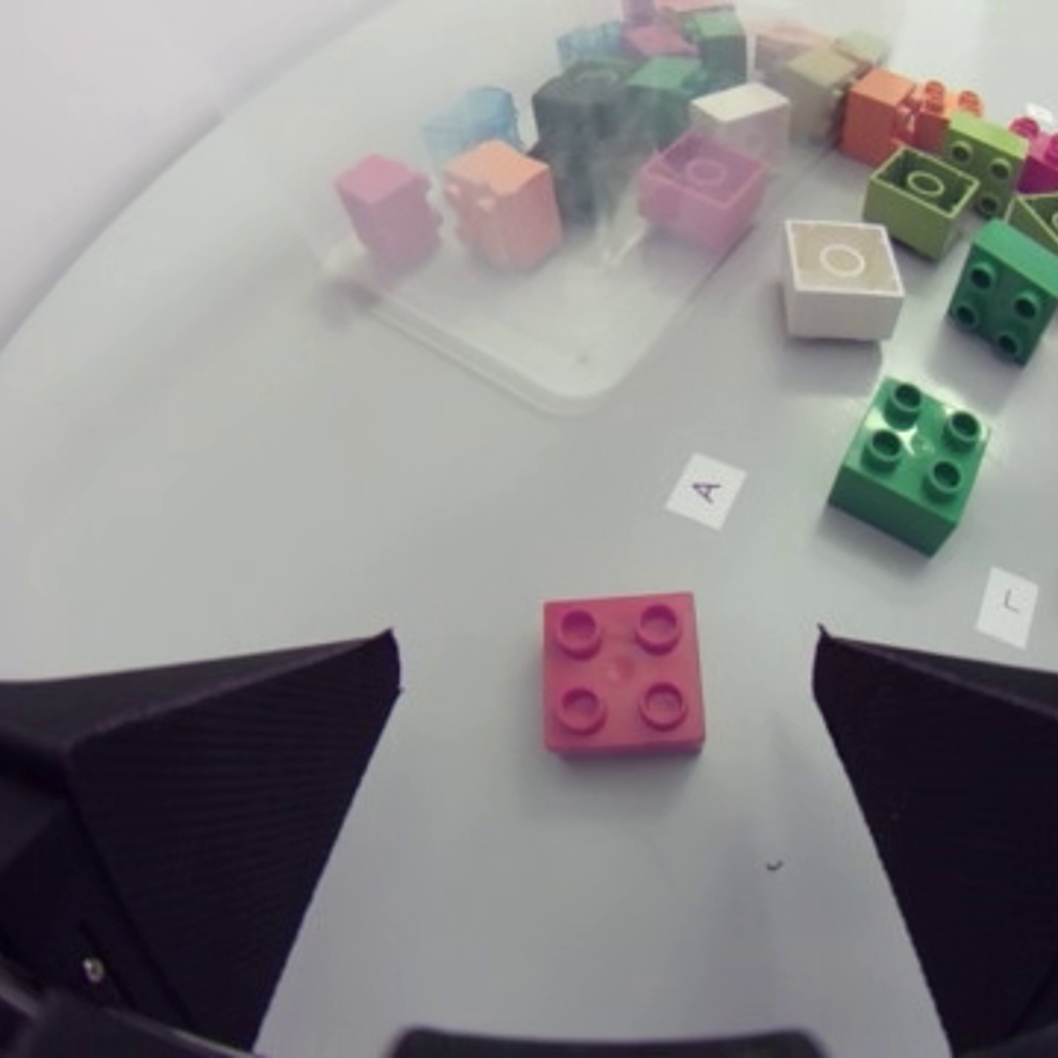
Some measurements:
Q1. From the camera's view, which side of the green brick located at <918, 465> faces away from the red duplo brick located at <624, 674>, right or left, so a sideways reach there won't hit the red duplo brick located at <624, 674>?
A1. Right

Q2. In the camera image, which way should you move to go from the red duplo brick located at <624, 674> toward the green brick located at <918, 465>, right or left?
A2. Right

